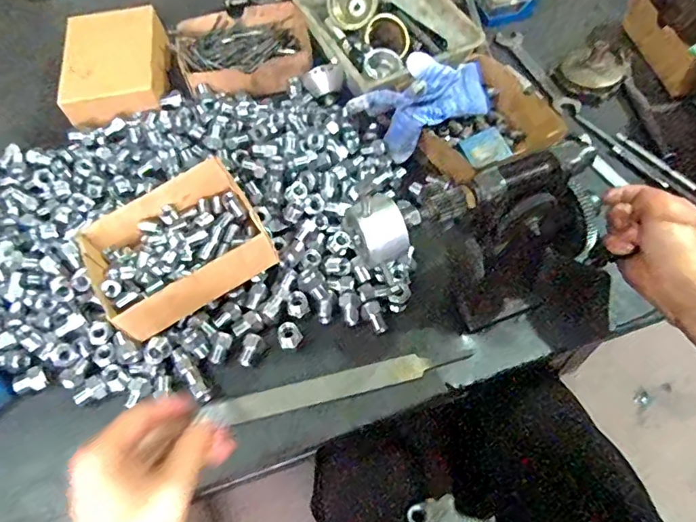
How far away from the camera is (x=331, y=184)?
1.854 feet

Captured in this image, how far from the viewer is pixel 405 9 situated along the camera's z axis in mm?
754

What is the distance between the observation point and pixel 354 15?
762mm

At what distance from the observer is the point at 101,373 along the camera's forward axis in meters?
0.462

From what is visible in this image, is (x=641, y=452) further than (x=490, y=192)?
Yes

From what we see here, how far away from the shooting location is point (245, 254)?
47.5 cm

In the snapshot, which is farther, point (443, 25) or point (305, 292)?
point (443, 25)

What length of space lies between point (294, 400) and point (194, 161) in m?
0.297

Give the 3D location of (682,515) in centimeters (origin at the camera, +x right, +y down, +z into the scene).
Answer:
(67.5, 51.5, 102.9)

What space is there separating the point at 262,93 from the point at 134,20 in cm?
20.2

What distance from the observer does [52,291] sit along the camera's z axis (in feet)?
1.628

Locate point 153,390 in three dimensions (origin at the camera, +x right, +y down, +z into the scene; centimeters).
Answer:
(-18.0, 12.1, 46.4)

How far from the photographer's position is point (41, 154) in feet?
1.997

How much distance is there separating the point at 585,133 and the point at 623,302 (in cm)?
23.7

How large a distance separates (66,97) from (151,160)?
15.9 centimetres

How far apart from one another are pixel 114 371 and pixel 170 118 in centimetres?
32.2

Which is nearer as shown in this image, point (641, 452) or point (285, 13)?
point (285, 13)

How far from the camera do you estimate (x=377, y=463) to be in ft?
1.916

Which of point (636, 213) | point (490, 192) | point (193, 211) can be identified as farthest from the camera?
point (193, 211)

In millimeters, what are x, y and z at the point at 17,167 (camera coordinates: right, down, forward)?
(-393, -111, 603)

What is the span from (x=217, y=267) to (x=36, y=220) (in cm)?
26.3

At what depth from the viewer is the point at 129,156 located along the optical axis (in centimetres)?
61.1

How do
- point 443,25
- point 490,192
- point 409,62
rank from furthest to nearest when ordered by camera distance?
point 443,25 > point 409,62 > point 490,192
